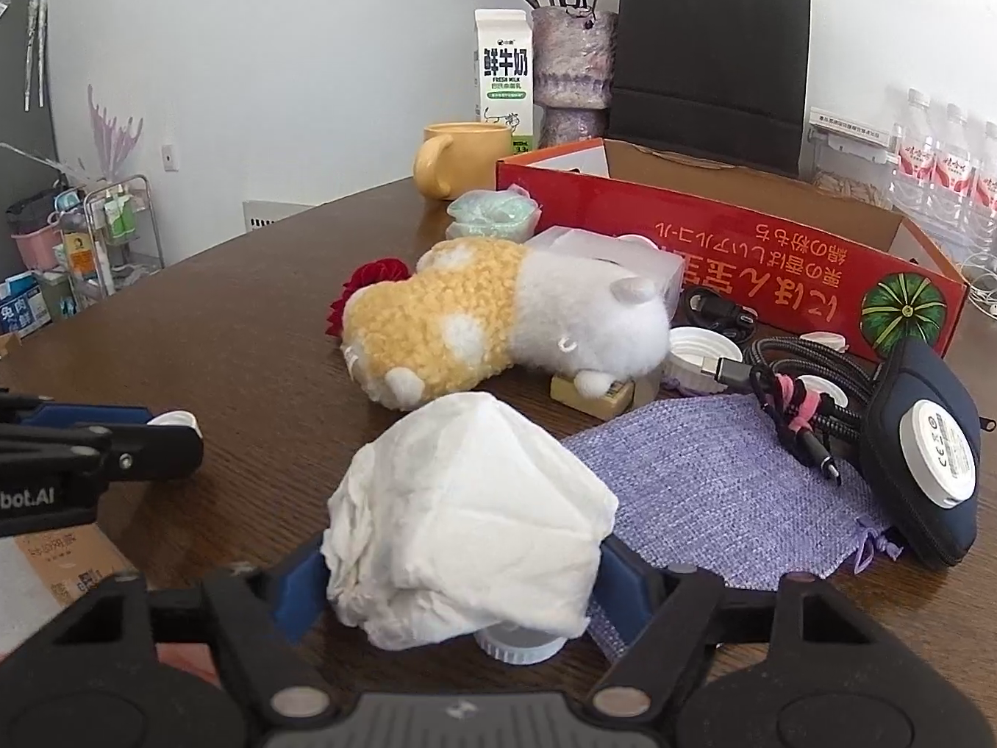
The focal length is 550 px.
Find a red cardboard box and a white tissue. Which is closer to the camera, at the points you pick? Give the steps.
Red cardboard box: pixel (812, 258), depth ~ 26.6 cm
White tissue: pixel (468, 524), depth ~ 11.1 cm
Comparison: 11.1 < 26.6
Closer to the camera: white tissue
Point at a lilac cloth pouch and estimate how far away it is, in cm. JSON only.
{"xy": [705, 484], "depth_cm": 17.7}
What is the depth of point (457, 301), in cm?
21.3
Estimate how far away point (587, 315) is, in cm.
20.5
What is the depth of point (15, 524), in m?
0.092
